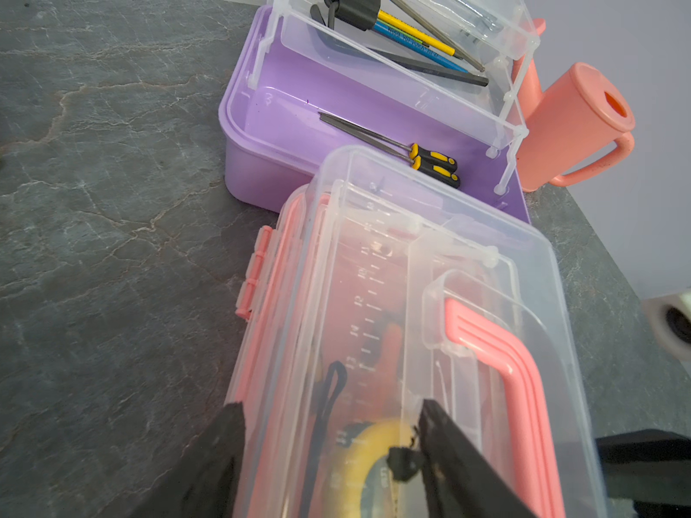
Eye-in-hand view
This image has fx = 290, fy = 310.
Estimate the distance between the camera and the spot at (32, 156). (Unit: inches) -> 7.1
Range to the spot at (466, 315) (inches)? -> 5.2
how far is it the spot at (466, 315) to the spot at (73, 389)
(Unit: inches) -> 8.3
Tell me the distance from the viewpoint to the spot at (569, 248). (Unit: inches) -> 16.9
